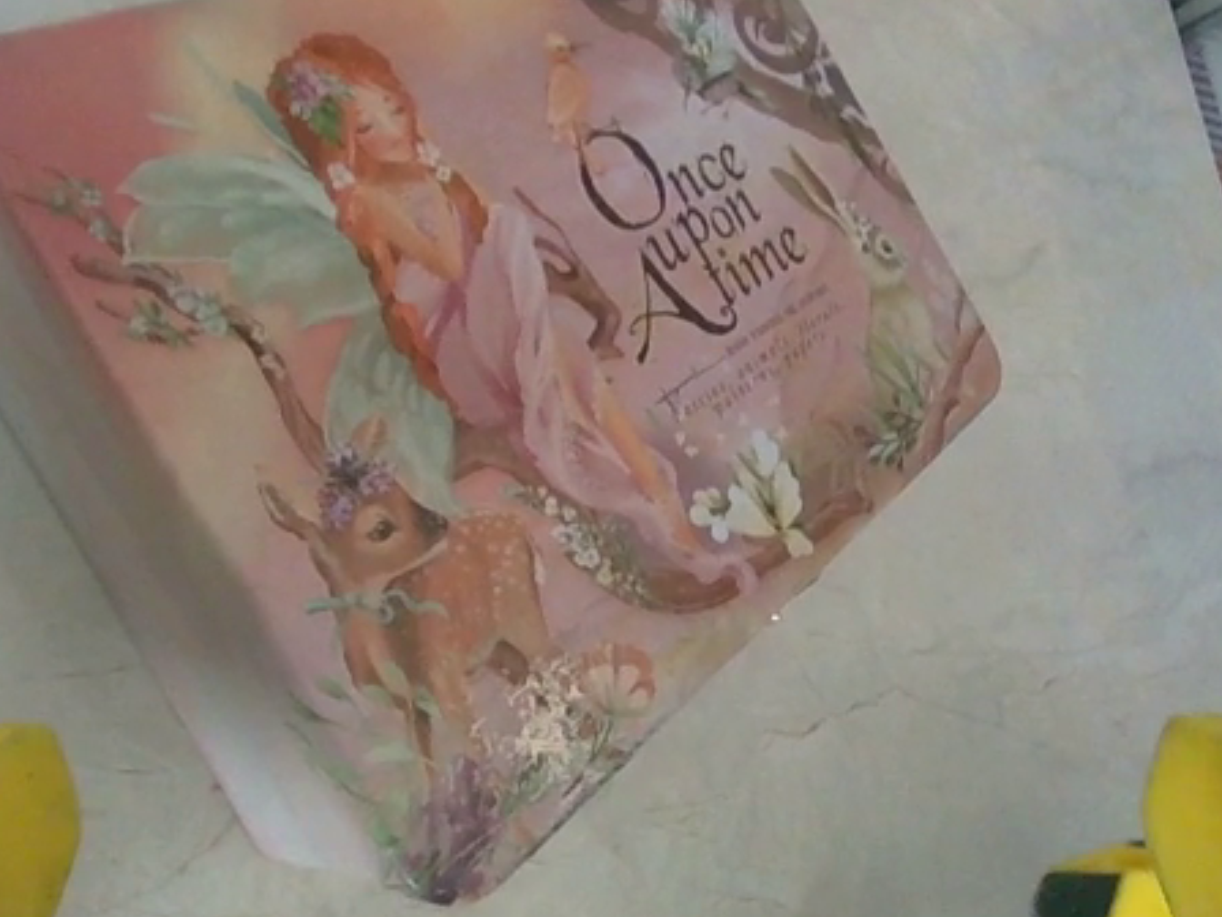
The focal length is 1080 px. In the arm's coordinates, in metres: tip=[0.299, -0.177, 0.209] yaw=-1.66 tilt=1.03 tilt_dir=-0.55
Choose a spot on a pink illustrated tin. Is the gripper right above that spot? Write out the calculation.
Pink illustrated tin: at (478, 315)
Where the gripper would land: (92, 822)
Error right in the picture ≈ 0.041 m
Error up in the picture ≈ 0.098 m
Picture right, in the arm's axes = (cos(yaw), sin(yaw)) = (cos(-1.66), sin(-1.66)) = (-0.089, -0.996)
Picture up, in the arm's axes = (-sin(yaw), cos(yaw)) = (0.996, -0.089)
Move = error right × picture right + error up × picture up = 0.041 × (-0.089, -0.996) + 0.098 × (0.996, -0.089) = (0.094, -0.050) m
Target = tip + move = (0.299, -0.177) + (0.094, -0.050) = (0.393, -0.227) m
Length of the move = √(0.094² + (-0.050)²) = 0.106 m
Lined up (within 0.02 m)? 0.106 ≥ 0.02, so no
